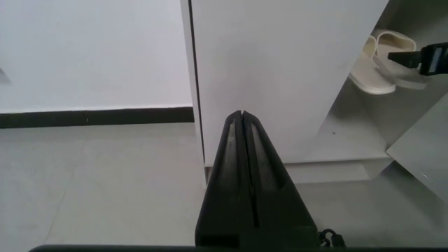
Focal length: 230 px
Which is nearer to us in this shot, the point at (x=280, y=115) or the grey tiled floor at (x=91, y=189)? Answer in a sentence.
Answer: Depth-wise, of the point at (x=280, y=115) and the grey tiled floor at (x=91, y=189), the nearer is the point at (x=280, y=115).
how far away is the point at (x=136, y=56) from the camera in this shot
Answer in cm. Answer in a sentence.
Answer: Along the camera's viewing axis, the point at (x=136, y=56) is 53.3 centimeters out.
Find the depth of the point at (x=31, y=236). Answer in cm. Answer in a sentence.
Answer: The point at (x=31, y=236) lies at roughly 51.5 centimeters from the camera.
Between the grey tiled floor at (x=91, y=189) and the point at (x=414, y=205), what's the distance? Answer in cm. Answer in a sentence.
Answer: The distance from the grey tiled floor at (x=91, y=189) to the point at (x=414, y=205) is 83.2 centimeters.
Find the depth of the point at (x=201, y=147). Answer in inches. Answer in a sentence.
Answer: The point at (x=201, y=147) appears at a camera distance of 16.7 inches.
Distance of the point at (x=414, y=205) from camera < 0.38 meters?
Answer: Nope
